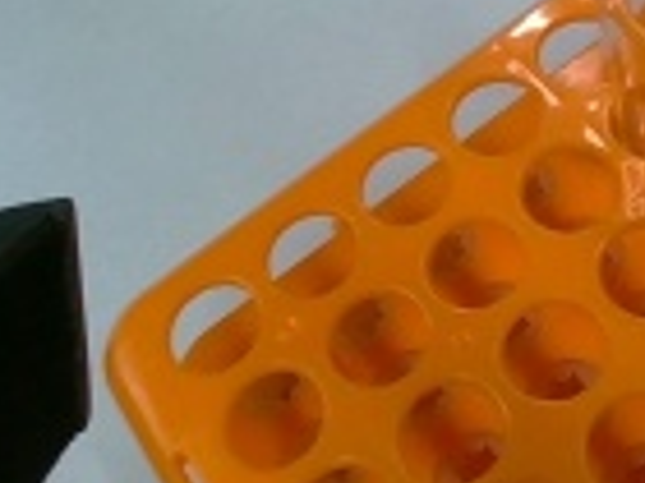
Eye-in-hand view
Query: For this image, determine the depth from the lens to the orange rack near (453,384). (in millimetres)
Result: roughly 173 millimetres
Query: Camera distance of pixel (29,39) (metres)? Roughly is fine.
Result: roughly 0.31 metres
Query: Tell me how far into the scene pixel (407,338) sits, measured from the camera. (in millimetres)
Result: roughly 183 millimetres
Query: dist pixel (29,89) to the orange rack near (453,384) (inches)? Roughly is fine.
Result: roughly 7 inches
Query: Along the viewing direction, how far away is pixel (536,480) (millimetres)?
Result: roughly 161 millimetres
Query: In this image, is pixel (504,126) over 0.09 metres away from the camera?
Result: yes
